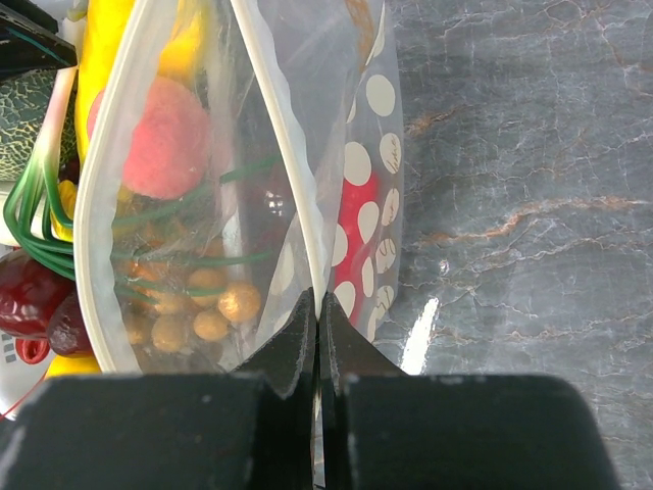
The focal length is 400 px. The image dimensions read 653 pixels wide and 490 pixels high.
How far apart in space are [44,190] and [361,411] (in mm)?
320

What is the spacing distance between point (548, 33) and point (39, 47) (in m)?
0.360

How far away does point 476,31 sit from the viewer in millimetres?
324

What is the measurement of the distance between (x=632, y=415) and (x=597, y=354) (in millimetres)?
58

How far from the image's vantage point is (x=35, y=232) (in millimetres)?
285

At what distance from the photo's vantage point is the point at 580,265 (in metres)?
0.327

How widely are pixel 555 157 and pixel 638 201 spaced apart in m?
0.071

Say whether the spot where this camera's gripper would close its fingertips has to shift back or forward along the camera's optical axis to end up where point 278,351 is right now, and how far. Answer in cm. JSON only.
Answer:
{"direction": "back", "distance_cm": 6.0}

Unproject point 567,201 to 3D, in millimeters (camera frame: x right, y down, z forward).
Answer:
(199, -36, 323)

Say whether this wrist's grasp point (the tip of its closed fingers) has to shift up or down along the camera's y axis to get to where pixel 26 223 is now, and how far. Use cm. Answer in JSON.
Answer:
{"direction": "up", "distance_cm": 3.7}

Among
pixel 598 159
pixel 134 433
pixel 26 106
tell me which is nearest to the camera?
pixel 134 433

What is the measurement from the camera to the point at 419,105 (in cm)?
34.2

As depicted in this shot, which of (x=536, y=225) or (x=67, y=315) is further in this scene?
(x=536, y=225)

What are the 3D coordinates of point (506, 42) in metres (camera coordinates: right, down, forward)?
(0.148, -0.165, 0.320)

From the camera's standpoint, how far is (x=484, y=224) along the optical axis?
1.118 ft

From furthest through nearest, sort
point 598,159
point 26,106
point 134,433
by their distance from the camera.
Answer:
point 598,159 → point 26,106 → point 134,433

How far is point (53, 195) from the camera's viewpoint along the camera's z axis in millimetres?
267

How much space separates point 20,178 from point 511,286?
1.286ft

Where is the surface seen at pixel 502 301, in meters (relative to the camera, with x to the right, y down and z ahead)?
(0.155, 0.048, 0.345)

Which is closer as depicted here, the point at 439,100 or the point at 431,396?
the point at 431,396

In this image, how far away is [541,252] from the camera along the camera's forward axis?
333 millimetres

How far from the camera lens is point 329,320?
4.43 inches

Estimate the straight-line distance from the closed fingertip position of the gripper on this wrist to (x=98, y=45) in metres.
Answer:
0.227

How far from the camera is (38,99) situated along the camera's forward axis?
269 mm

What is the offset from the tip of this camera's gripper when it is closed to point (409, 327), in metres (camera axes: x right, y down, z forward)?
(0.080, 0.054, 0.218)

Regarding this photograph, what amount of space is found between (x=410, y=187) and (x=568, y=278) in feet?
0.497
